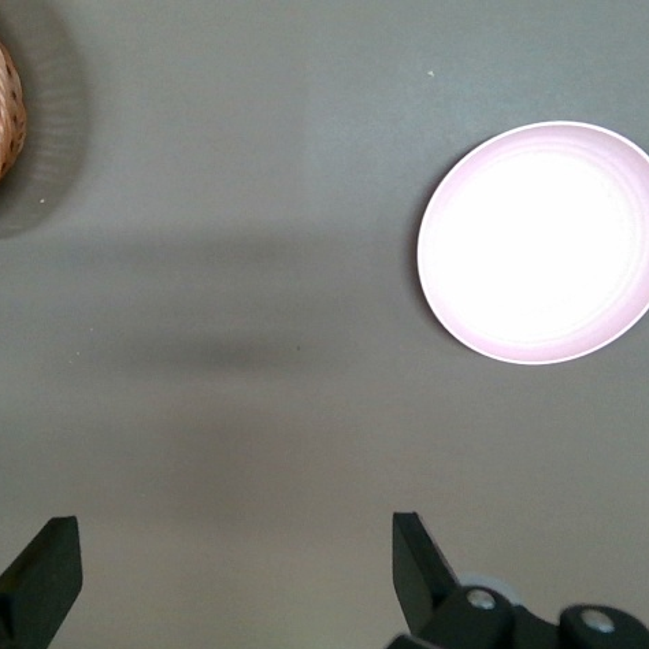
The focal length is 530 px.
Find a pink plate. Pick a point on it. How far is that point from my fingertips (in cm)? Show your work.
Where the fingertips would meet: at (236, 523), depth ≈ 16.4 cm
Pink plate: at (546, 240), depth ≈ 43.8 cm
Forward = object depth − fingertip depth = 43.8 − 16.4 = 27.4 cm
Right of the fingertips ≈ 24.0 cm
Down from the fingertips ≈ -13.5 cm
Straight-line distance = √(forward² + right² + down²) = √(27.4² + 24.0² + (-13.5)²) = 38.8 cm
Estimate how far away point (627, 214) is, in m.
0.419
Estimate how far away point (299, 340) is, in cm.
50.6
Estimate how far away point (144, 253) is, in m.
0.511
